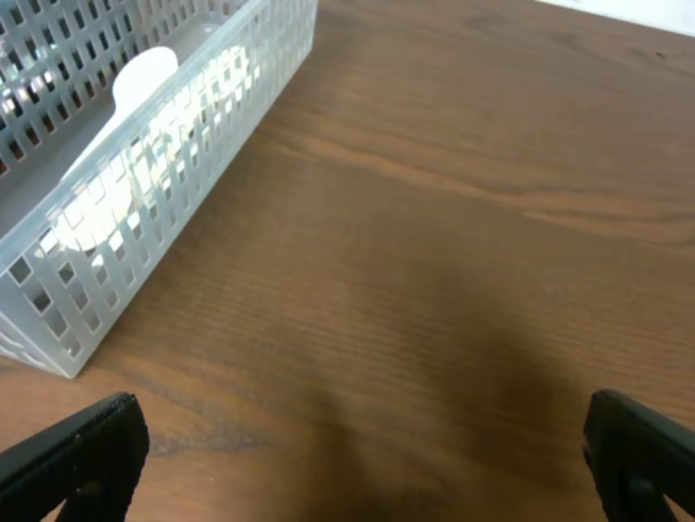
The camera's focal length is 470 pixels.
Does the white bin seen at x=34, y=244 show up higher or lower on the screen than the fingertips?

higher

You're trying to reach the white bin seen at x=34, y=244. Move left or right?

left

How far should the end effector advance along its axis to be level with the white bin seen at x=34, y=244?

~0.072 m

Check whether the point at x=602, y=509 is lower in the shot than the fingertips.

yes

